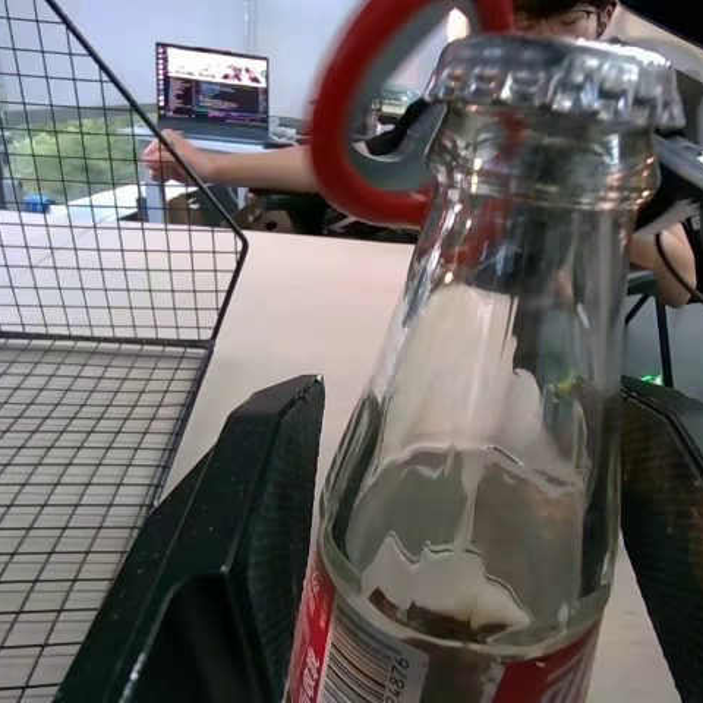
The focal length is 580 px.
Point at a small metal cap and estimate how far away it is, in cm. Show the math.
Location: (614, 84)
Edge pixels: (440, 61), (679, 94)
Size in pixels = sqrt((679 - 440)^2 + (94 - 61)^2) = 241 px
Real size: about 3.0 cm
Distance = focal length * real size / size in pixels = 580 * 3.0 / 241 = 7.2 cm
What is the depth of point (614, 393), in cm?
7.6
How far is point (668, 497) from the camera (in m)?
0.073
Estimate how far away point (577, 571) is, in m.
0.074
